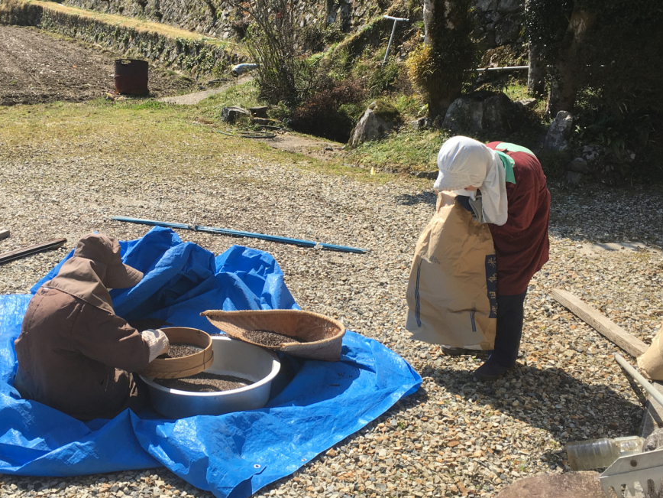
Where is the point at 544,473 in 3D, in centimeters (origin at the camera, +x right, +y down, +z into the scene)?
(108, 114, 345)

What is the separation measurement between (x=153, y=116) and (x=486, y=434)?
12012 millimetres

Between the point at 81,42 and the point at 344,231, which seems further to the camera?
the point at 81,42

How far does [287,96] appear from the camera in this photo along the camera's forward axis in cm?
1437

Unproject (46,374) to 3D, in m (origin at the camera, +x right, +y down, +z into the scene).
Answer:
(-1.55, 0.68, 3.50)

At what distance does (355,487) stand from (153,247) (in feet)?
8.85

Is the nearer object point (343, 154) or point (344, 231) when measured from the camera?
point (344, 231)

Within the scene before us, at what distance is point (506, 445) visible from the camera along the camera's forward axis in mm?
3698

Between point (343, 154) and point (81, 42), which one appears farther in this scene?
point (81, 42)

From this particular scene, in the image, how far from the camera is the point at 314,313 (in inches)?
186

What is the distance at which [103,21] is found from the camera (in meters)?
27.5

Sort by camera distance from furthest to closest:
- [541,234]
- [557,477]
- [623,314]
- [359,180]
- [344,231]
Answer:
[359,180]
[344,231]
[623,314]
[541,234]
[557,477]

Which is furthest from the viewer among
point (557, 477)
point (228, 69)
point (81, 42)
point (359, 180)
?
point (81, 42)

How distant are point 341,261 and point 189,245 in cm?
182

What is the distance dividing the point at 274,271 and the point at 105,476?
2296mm

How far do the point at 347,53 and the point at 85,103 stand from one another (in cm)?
639

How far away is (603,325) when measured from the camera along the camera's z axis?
505 centimetres

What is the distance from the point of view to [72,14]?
30.6 metres

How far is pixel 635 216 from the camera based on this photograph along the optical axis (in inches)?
312

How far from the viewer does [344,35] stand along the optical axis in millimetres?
16040

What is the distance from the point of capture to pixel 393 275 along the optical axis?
6.13 metres

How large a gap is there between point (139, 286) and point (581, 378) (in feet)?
10.2

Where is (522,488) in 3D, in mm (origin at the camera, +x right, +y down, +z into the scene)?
(874, 1097, 3093)
